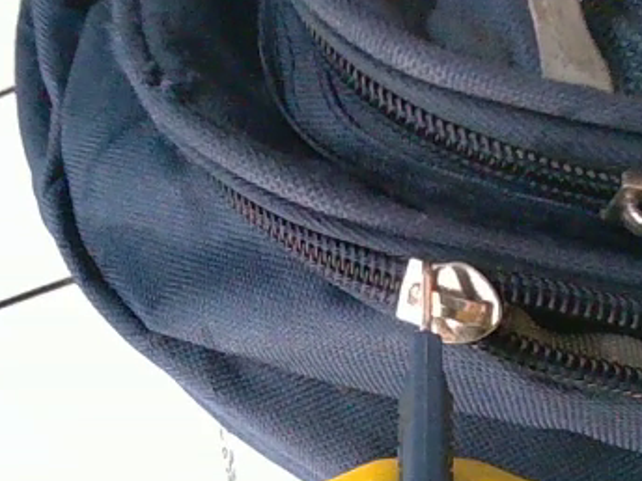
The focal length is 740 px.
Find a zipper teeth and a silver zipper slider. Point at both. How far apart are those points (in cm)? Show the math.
Zipper teeth: at (566, 366), depth: about 9.1 cm
Silver zipper slider: at (450, 301), depth: about 8.6 cm
Gap in the image plane: about 1.7 cm
Depth gap = 9.1 - 8.6 = 0.5 cm
Straight-line distance = sqrt(gap in the image plane^2 + depth gap^2) = sqrt(1.7^2 + 0.5^2) = 1.8 cm
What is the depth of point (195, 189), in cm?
12.2
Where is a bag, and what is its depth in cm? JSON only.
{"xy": [508, 21], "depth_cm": 10.3}
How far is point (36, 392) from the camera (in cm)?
26.7
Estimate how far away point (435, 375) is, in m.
0.08
